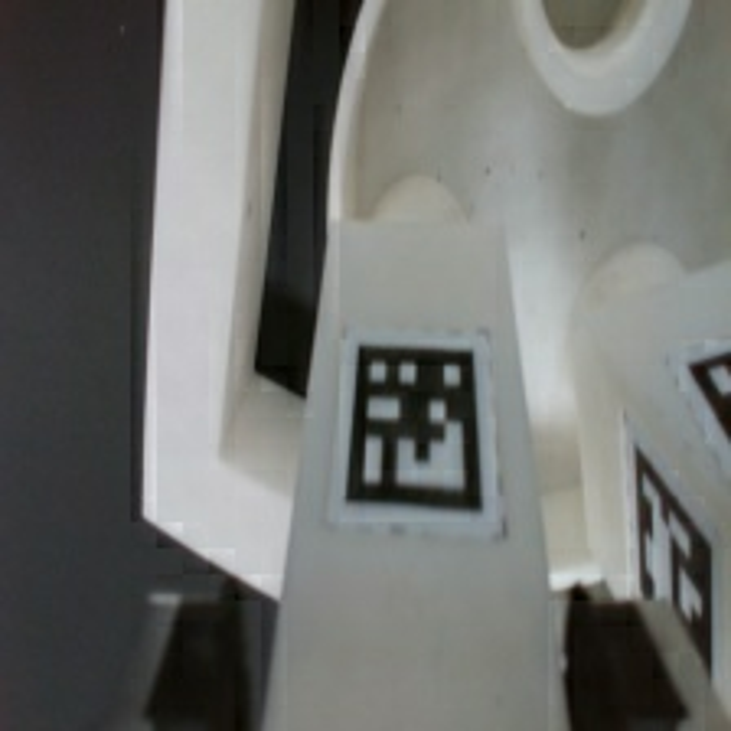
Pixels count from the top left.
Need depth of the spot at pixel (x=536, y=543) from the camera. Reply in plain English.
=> From the lens, the spot at pixel (x=536, y=543) is about 70mm away.
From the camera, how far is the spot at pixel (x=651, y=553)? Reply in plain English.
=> The z-distance from the camera to the spot at pixel (x=651, y=553) is 100mm.
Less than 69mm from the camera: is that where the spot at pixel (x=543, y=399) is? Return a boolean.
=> false
